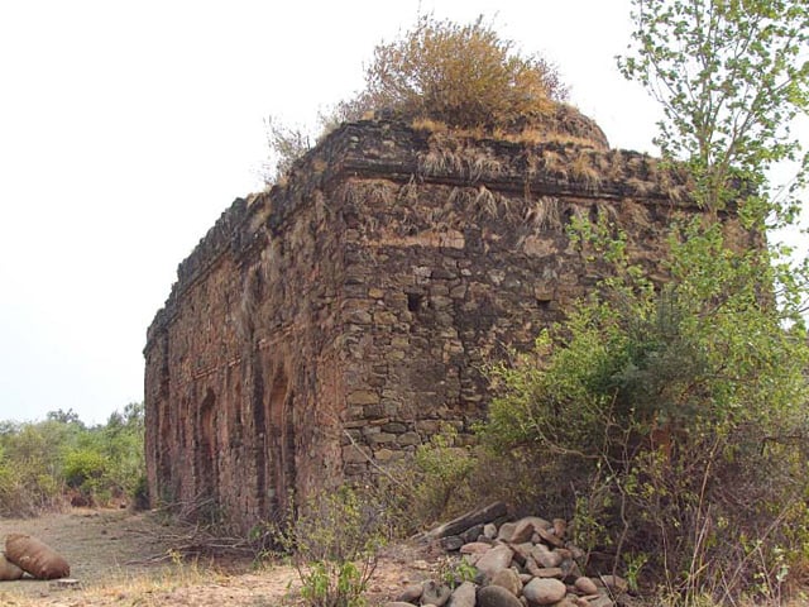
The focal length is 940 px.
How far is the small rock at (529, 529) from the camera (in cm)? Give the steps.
Edge pixels: (508, 542), (545, 520)
Real size ~ 31.5 cm
Apparent size = sqrt((545 - 508)**2 + (542 - 520)**2) = 43 px
Depth = focal length * real size / apparent size = 940 * 31.5 / 43 = 688.6 cm
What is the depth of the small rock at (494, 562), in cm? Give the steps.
Edge pixels: (475, 567), (513, 552)
Real size ~ 28.0 cm
Apparent size = sqrt((513 - 475)**2 + (567 - 552)**2) = 41 px
Depth = focal length * real size / apparent size = 940 * 28.0 / 41 = 642.0 cm
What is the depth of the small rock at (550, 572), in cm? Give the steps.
Edge pixels: (532, 572), (564, 573)
Real size ~ 22.1 cm
Apparent size = sqrt((564 - 532)**2 + (573 - 572)**2) = 32 px
Depth = focal length * real size / apparent size = 940 * 22.1 / 32 = 649.2 cm
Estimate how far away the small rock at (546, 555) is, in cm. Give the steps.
Edge pixels: (530, 549), (561, 562)
Real size ~ 23.3 cm
Apparent size = sqrt((561 - 530)**2 + (562 - 549)**2) = 34 px
Depth = focal length * real size / apparent size = 940 * 23.3 / 34 = 644.2 cm
